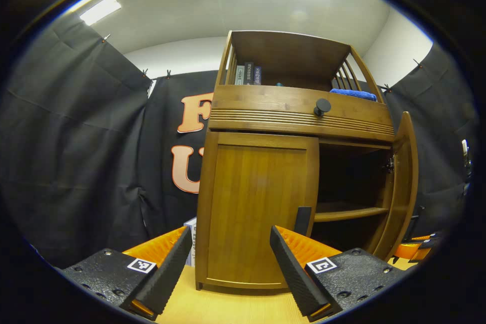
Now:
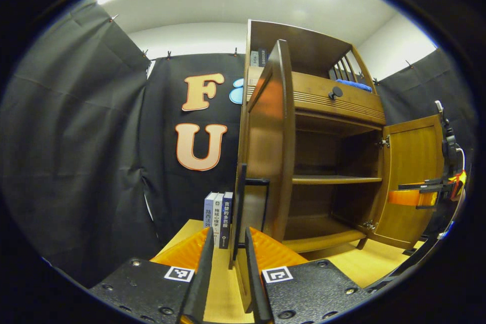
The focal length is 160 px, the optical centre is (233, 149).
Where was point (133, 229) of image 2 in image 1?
[129, 242]
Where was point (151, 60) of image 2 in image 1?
[153, 79]
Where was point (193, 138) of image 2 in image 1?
[187, 160]
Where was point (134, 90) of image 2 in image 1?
[133, 111]
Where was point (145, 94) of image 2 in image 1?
[145, 115]
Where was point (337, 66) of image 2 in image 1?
[338, 73]
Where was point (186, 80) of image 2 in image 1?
[183, 100]
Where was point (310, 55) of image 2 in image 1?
[309, 63]
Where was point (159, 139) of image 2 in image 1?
[158, 160]
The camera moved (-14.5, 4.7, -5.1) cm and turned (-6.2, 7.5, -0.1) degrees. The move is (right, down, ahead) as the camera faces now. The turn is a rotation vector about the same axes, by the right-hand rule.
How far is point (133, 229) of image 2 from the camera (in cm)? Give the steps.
Same point in image 1: (129, 242)
Lens distortion: too large to triangulate
Depth by eye: about 71.0 cm
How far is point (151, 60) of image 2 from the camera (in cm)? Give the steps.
Same point in image 1: (153, 79)
Lens distortion: too large to triangulate
Depth by eye: about 100.1 cm
